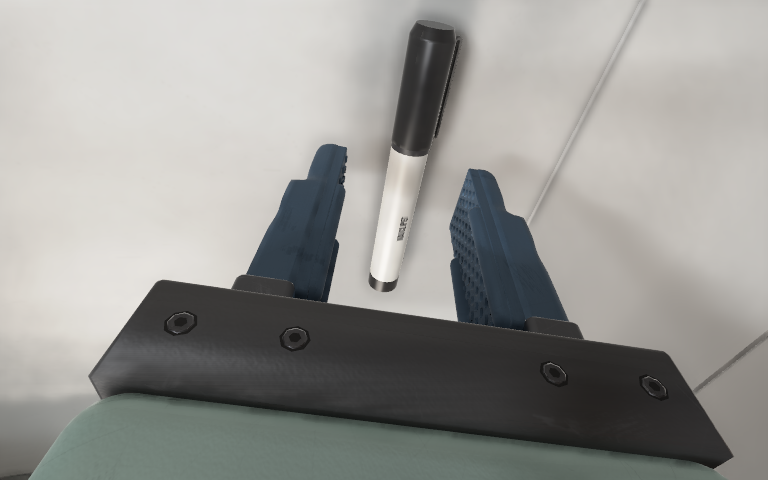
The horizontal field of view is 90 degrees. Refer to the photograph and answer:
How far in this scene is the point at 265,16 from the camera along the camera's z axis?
5.34 inches

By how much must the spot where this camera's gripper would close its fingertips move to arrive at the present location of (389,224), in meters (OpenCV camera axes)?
(-0.004, 0.013, 0.038)

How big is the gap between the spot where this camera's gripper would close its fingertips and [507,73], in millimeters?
74

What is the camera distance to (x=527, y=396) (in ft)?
0.20

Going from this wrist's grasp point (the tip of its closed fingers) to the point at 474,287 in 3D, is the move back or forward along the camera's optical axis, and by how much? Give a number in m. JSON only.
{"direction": "back", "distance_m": 0.038}

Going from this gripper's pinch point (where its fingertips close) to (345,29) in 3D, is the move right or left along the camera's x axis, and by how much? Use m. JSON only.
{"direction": "left", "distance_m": 0.021}

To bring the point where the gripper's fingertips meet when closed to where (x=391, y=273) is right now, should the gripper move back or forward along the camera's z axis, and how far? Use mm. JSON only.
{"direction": "forward", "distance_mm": 59}

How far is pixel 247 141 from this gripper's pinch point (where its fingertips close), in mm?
69

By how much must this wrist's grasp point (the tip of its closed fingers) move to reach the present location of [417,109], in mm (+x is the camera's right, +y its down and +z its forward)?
(6, -32, 1)

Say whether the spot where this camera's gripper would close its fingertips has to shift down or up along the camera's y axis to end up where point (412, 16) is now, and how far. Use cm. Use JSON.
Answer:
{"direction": "up", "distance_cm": 6.5}

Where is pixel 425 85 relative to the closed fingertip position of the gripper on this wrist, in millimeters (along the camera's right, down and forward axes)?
(9, -39, -5)

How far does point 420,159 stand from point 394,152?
0.01 m

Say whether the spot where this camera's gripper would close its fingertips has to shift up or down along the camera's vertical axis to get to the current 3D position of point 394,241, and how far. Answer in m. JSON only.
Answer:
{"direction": "down", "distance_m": 0.021}

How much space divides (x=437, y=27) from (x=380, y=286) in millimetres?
131

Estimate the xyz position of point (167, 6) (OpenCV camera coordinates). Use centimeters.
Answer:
(-7.2, -7.7, 12.8)

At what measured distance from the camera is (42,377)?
223mm

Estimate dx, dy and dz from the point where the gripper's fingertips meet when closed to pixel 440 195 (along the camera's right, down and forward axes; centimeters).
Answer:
(2.3, -0.4, 5.4)

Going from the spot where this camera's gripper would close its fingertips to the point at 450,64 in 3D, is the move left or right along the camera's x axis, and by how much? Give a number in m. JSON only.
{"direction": "right", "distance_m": 0.019}

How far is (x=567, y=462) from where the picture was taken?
2.07 inches

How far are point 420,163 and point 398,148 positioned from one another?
0.040 feet
